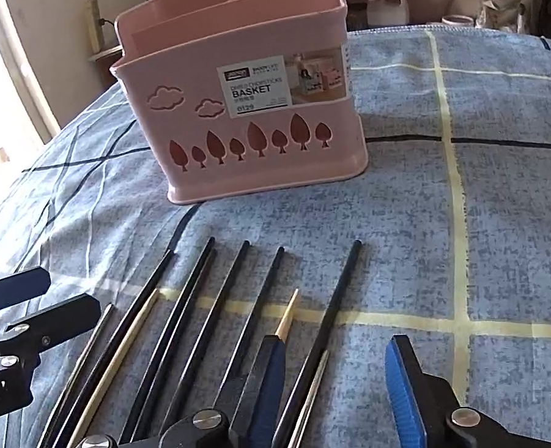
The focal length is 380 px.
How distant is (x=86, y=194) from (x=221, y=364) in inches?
9.36

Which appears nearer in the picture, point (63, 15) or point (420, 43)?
point (420, 43)

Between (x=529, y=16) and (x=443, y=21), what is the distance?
342 mm

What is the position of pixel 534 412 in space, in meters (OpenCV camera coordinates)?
(0.096, 0.070, 0.103)

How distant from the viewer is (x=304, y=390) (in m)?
0.141

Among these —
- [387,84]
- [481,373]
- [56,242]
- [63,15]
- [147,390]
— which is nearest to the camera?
[481,373]

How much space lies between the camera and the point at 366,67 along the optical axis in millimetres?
374

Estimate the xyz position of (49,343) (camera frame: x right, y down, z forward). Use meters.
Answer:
(-0.104, 0.050, 0.141)

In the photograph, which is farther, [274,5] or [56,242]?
[56,242]

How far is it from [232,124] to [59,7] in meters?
1.423

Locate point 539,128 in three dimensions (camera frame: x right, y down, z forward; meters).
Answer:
(0.196, -0.077, 0.228)

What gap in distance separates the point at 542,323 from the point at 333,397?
0.096 meters

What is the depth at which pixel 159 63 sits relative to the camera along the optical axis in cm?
19.8

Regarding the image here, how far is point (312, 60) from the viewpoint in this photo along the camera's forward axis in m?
0.192

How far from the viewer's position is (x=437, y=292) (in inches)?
6.16

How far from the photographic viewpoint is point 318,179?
0.242 metres

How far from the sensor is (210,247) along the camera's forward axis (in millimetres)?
217

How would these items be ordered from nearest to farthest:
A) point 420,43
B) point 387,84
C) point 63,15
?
point 387,84
point 420,43
point 63,15

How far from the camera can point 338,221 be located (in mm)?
208

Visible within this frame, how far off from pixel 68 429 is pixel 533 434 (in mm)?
211

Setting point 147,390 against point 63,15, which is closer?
point 147,390

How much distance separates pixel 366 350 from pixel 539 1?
1.543 meters

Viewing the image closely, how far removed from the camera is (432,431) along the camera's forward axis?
6.7cm
